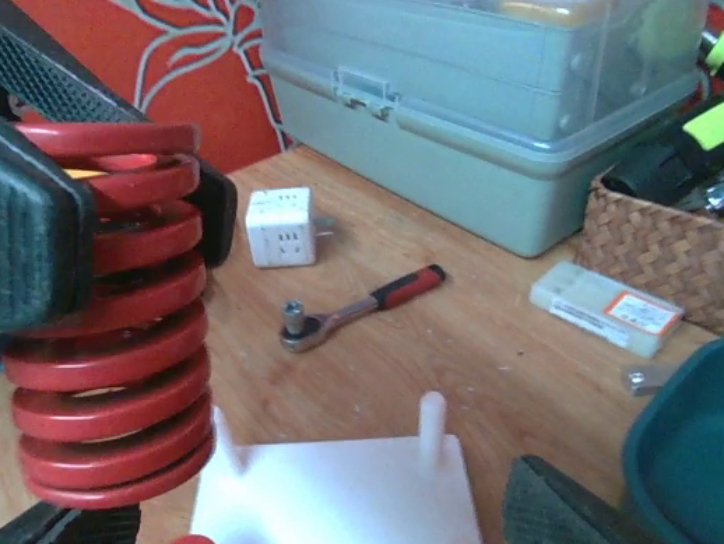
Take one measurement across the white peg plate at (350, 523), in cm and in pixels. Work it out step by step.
Physical size ≈ 15.4 cm
Edges: (199, 533), (473, 513)
Apparent size = √((473 − 199)² + (533 − 513)²) = 275 px
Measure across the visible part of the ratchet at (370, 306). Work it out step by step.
Physical size ≈ 13.4 cm
Edges: (281, 331), (430, 291)
Apparent size = √((430 − 281)² + (331 − 291)²) = 154 px
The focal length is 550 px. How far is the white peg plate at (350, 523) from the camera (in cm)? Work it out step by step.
Distance from the camera = focal length × physical size ÷ apparent size = 550 × 15.4 ÷ 275 = 30.8 cm
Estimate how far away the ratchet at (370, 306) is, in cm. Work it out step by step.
Distance from the camera = focal length × physical size ÷ apparent size = 550 × 13.4 ÷ 154 = 47.9 cm
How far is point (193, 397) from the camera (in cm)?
7.7
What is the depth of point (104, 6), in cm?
56.3
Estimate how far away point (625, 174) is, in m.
0.40
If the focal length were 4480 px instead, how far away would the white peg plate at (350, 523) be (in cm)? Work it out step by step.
Distance from the camera = focal length × physical size ÷ apparent size = 4480 × 15.4 ÷ 275 = 250.9 cm
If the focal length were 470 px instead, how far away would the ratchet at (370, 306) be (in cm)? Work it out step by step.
Distance from the camera = focal length × physical size ÷ apparent size = 470 × 13.4 ÷ 154 = 40.9 cm
